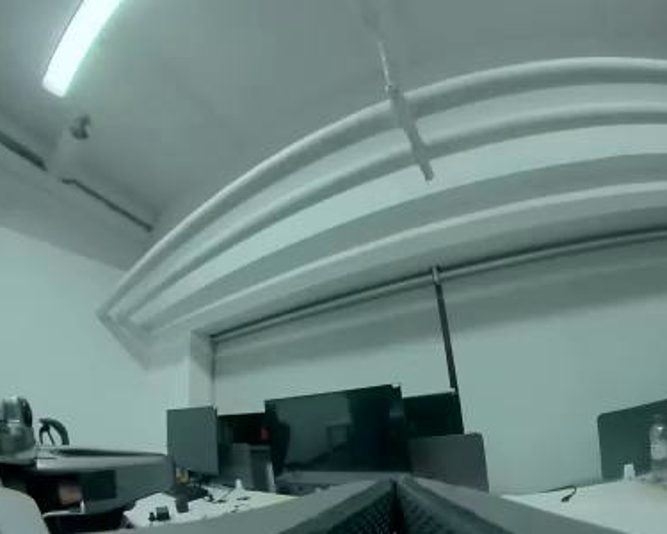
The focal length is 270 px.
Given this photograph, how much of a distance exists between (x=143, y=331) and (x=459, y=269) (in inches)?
122.47

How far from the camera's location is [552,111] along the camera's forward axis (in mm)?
795

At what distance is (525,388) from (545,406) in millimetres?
119

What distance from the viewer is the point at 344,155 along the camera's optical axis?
67.92 inches

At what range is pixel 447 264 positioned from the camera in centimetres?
131.6

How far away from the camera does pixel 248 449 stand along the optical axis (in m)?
1.234

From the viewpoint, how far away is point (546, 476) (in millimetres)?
671

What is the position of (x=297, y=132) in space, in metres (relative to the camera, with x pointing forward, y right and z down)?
(2.423, -0.330, -1.174)

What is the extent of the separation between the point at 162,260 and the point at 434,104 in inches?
66.51

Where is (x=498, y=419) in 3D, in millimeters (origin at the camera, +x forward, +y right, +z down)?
(901, 711, 636)

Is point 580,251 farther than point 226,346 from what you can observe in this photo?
No

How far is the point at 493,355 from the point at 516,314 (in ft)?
0.746

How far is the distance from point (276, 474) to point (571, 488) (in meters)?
1.169

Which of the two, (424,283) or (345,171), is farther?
(424,283)

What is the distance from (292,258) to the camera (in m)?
1.666

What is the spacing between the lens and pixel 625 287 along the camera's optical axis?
2.703 feet

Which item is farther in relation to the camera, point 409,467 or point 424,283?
point 424,283

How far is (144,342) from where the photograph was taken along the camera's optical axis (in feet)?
8.655

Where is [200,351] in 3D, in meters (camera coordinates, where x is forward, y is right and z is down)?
(2.117, -1.116, 0.634)

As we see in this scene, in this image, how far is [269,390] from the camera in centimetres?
169.2

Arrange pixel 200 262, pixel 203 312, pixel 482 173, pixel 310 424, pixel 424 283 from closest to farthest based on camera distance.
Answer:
pixel 310 424 < pixel 482 173 < pixel 424 283 < pixel 200 262 < pixel 203 312

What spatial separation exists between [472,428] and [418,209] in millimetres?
1067

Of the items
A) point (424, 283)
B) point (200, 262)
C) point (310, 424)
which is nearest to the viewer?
point (310, 424)
